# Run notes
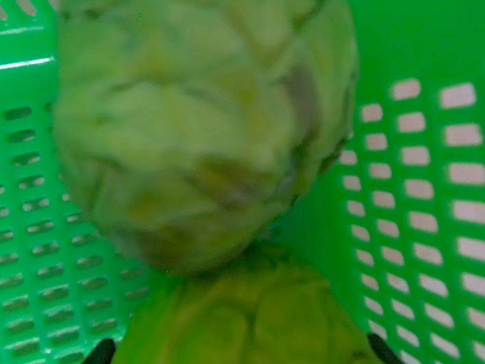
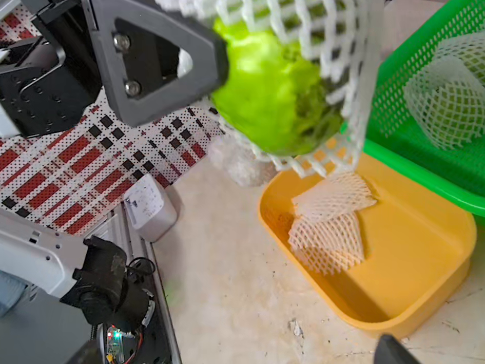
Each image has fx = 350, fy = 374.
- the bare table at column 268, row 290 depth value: 48 cm
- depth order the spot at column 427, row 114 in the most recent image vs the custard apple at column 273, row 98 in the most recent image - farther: the spot at column 427, row 114 in the most recent image
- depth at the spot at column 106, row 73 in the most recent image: 18 cm
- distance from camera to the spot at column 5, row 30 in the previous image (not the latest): 10 cm
